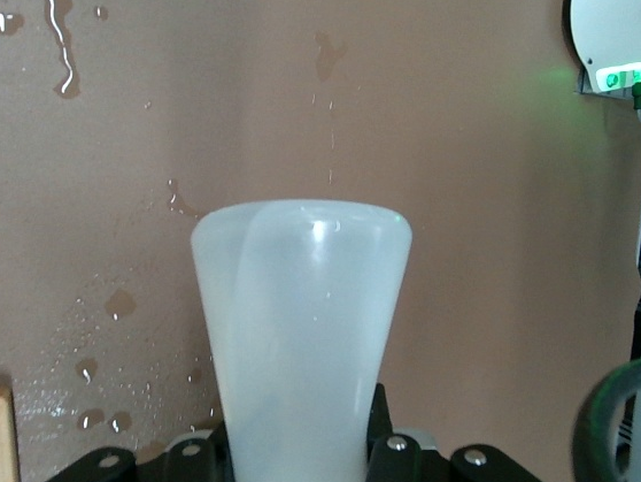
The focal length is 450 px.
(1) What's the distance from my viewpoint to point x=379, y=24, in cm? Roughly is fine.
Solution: 40 centimeters.
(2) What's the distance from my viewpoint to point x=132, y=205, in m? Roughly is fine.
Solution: 0.33 meters.
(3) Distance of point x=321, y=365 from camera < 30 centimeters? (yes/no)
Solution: Yes.
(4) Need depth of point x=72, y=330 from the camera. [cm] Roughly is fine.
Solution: 32 centimeters.
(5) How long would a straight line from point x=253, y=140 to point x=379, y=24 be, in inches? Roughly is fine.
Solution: 6 inches.
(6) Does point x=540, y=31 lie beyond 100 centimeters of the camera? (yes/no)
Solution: No.
